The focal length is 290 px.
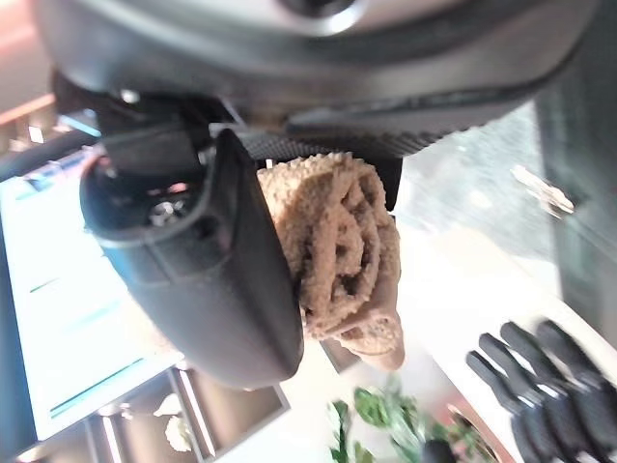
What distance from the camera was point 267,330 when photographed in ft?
0.26

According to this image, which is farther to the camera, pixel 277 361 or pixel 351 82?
pixel 277 361

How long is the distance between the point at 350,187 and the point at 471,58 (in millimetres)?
49

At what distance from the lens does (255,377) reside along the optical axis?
0.285ft

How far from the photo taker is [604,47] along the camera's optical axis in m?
0.19

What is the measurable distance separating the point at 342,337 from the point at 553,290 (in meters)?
0.33

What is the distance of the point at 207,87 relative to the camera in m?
0.05

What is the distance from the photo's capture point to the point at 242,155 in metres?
0.07

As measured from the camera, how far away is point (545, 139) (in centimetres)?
26.3

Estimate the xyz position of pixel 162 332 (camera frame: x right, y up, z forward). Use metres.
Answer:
(-0.036, -0.025, 0.071)

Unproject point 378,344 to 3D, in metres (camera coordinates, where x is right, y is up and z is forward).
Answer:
(0.026, -0.043, 0.109)

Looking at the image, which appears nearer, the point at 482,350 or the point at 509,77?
the point at 509,77

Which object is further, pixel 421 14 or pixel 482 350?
pixel 482 350

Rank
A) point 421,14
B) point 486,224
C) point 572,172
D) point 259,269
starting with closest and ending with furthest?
1. point 421,14
2. point 259,269
3. point 572,172
4. point 486,224

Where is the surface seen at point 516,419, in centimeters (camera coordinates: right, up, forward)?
(19.8, -17.9, 27.3)

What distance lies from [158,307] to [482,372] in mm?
351

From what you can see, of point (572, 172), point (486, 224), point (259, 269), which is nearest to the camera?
point (259, 269)

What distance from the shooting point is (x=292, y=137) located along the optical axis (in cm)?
6.9

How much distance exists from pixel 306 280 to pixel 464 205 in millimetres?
371

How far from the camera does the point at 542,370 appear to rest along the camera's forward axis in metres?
0.27

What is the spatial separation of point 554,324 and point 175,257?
35.9 centimetres

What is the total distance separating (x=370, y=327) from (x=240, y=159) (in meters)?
0.07

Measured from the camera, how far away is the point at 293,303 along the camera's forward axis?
0.09 metres
